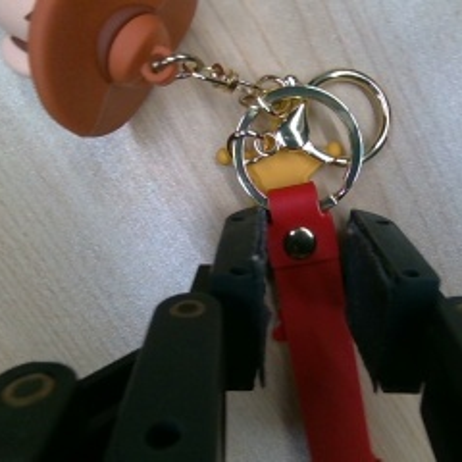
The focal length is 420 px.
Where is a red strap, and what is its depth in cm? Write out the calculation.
Location: (307, 276)
Edge pixels: (286, 331), (345, 321)
Span in pixels = sqrt((345 - 286)^2 + (331 - 321)^2) = 60 px
Actual span ≈ 1.4 cm
Distance = focal length * actual span / span in pixels = 420 * 1.4 / 60 = 9.8 cm
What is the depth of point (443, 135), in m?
0.107
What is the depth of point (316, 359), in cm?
10.1
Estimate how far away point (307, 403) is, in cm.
11.2
